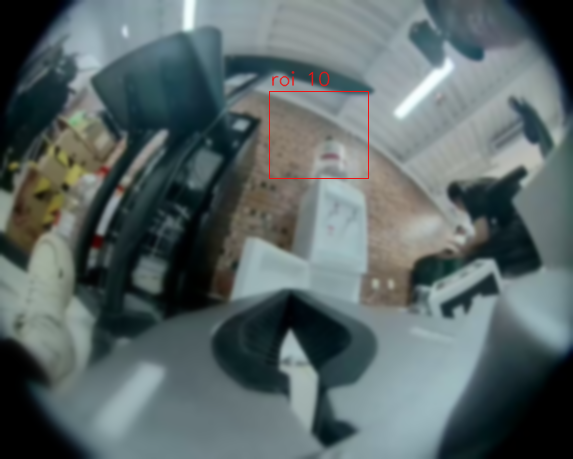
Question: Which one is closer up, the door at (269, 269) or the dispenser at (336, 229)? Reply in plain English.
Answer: Between the door at (269, 269) and the dispenser at (336, 229), the lens is nearest to the door.

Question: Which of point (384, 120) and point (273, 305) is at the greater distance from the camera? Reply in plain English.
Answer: Between point (384, 120) and point (273, 305), the object deeper in the scene is point (384, 120).

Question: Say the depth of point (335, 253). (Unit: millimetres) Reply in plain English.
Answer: The estimated depth of point (335, 253) from the camera is 492 millimeters.

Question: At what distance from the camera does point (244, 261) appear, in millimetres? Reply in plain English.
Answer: The distance between the lens and point (244, 261) is 270 millimeters.

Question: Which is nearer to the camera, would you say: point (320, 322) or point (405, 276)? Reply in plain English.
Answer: Of point (320, 322) and point (405, 276), the lower depth value goes to point (320, 322).

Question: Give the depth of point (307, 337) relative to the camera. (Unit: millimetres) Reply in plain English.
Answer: Relative to the camera, point (307, 337) sits at a depth of 82 millimeters.

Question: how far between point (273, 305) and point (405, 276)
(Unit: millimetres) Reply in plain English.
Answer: Point (273, 305) and point (405, 276) are 1793 millimeters apart.

